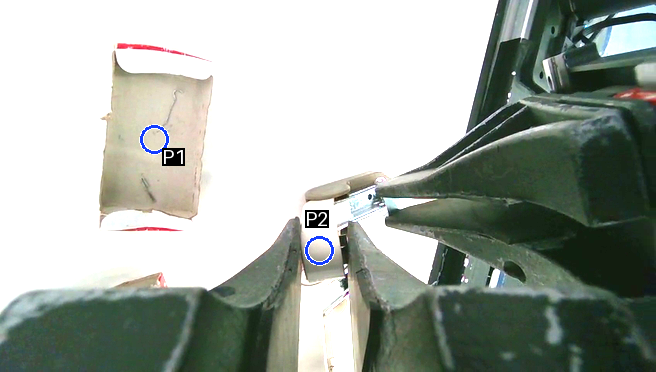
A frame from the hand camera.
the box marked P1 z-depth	15 cm
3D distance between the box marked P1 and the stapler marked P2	9 cm
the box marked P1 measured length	8 cm
